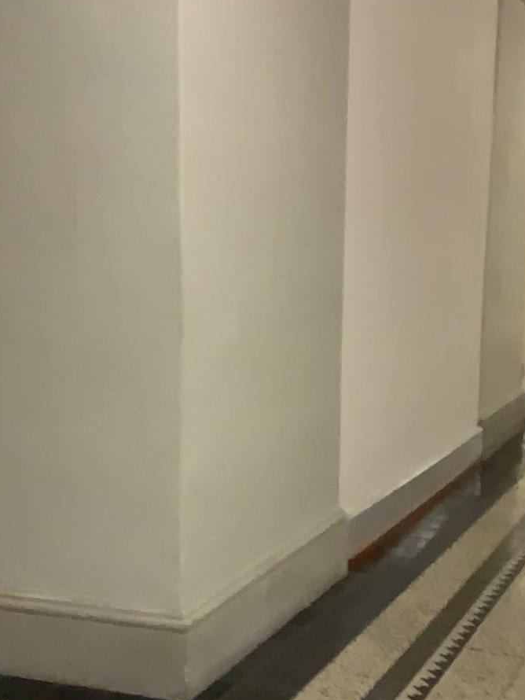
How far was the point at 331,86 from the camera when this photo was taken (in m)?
4.68

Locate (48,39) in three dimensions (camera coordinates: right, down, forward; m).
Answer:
(-0.61, -0.89, 3.78)

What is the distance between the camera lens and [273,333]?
4.37 meters

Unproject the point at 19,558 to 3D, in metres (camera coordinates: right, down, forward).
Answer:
(-0.77, 0.66, 4.02)

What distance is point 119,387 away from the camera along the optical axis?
3.82 meters

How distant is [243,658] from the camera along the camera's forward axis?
4.20m

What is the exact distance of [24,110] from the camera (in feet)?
12.6

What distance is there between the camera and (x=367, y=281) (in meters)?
4.97

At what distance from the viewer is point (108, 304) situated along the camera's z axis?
381 cm

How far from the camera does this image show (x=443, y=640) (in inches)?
173

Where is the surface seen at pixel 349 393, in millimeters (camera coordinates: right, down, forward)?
(339, 169, 4915)

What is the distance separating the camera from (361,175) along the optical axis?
484 cm
